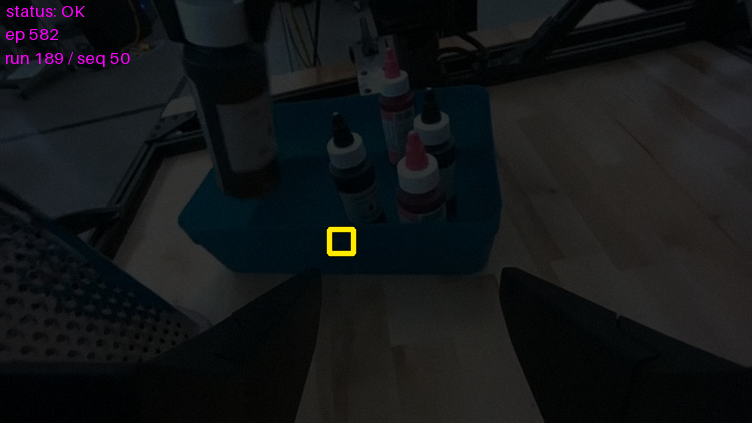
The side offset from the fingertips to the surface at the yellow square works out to 4 cm left.
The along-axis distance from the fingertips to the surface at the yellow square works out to 16 cm.
